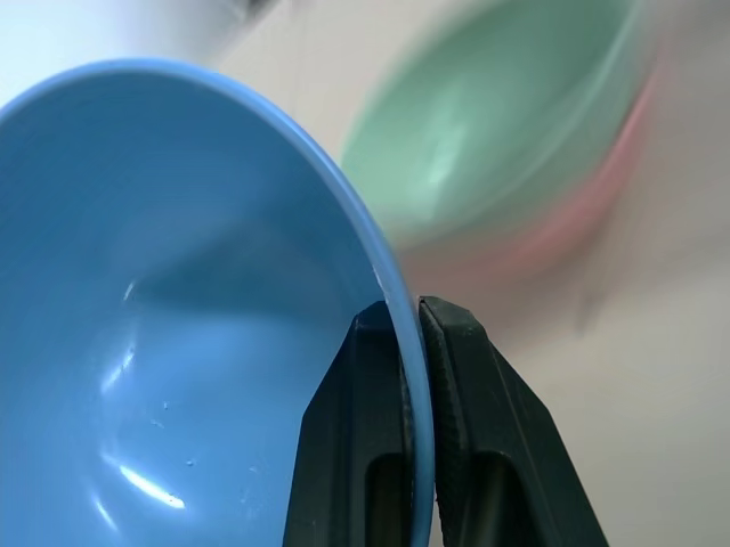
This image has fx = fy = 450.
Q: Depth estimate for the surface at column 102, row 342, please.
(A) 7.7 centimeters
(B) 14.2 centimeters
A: B
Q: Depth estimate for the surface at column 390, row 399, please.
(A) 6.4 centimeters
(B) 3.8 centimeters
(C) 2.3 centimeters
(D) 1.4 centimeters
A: A
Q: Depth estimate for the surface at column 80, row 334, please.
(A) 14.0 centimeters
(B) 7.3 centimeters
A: A
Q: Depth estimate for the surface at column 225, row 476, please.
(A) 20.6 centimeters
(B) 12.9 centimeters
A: B
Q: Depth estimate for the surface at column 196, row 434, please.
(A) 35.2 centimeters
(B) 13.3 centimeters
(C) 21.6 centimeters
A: B
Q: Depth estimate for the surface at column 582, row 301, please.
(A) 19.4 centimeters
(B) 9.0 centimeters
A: A
